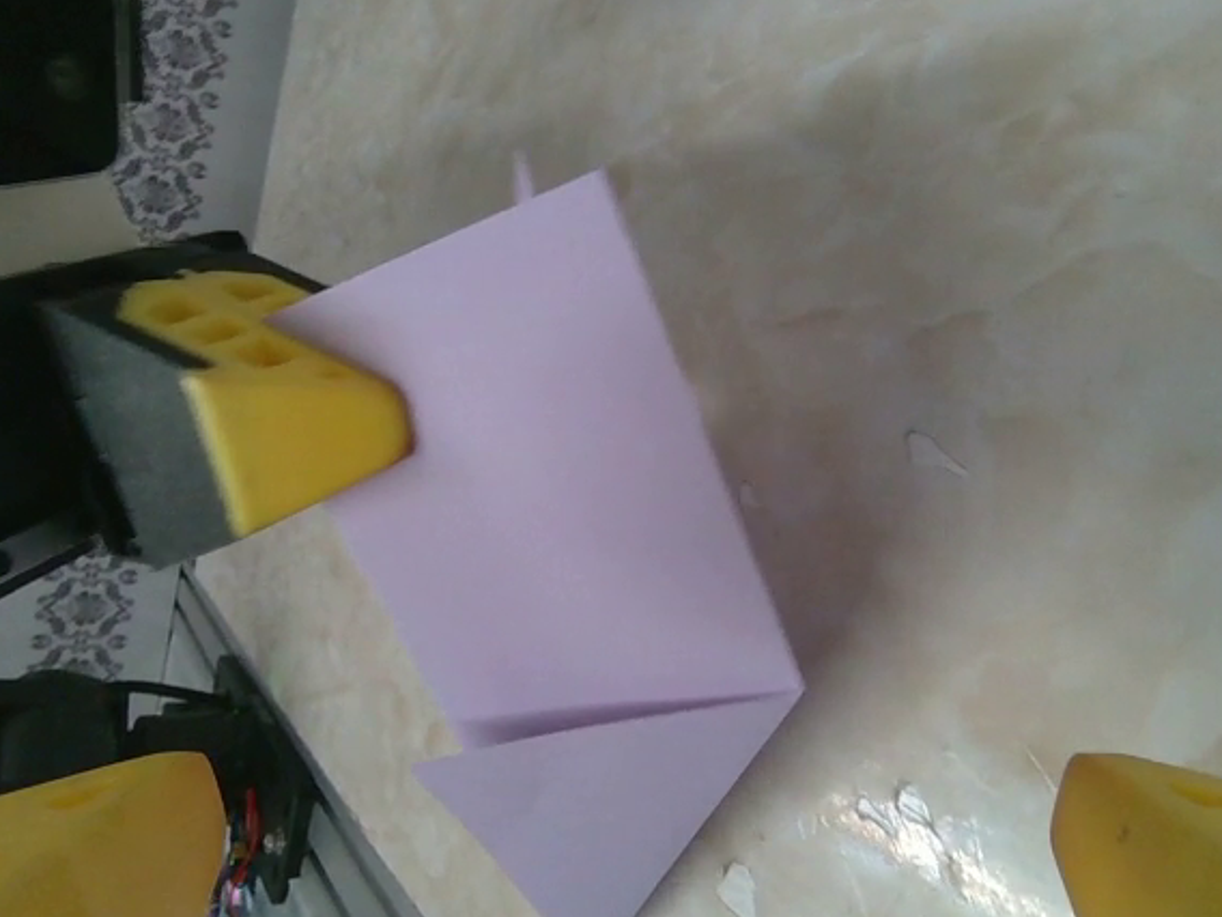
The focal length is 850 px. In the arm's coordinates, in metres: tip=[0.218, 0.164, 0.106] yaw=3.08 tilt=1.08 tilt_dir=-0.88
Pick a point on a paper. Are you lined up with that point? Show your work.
Paper: pixel (556, 556)
Spot straight below the gripper: (1058, 753)
Gap right in the image ≈ -0.060 m
Gap up in the image ≈ 0.037 m
Image right, in the arm's axes = (cos(yaw), sin(yaw)) = (cos(3.08), sin(3.08)) = (-0.998, 0.062)
Image up, in the arm's axes = (-sin(yaw), cos(yaw)) = (-0.062, -0.998)
Move = gap right × image right + gap up × image up = -0.060 × (-0.998, 0.062) + 0.037 × (-0.062, -0.998) = (0.058, -0.041) m
Goal = tip + move = (0.218, 0.164) + (0.058, -0.041) = (0.276, 0.123) m
Length of the move = √(0.058² + (-0.041)²) = 0.071 m
Lined up (within 0.02 m)? 0.071 ≥ 0.02, so no
